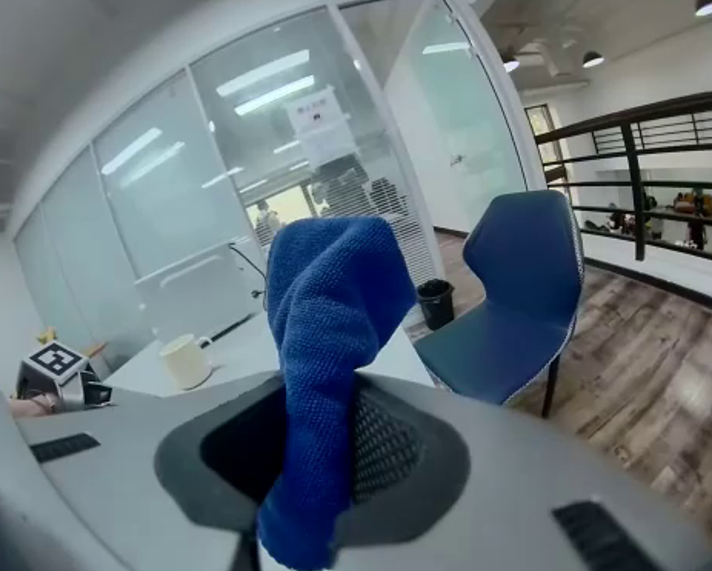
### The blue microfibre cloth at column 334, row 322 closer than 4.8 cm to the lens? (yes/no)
No

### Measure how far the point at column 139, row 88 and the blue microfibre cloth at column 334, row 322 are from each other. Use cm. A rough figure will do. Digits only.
230

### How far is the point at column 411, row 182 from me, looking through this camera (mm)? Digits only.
1385

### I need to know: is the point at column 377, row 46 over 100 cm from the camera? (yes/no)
Yes

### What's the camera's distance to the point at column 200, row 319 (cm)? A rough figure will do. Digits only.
57

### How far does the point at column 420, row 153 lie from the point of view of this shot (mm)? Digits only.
2586

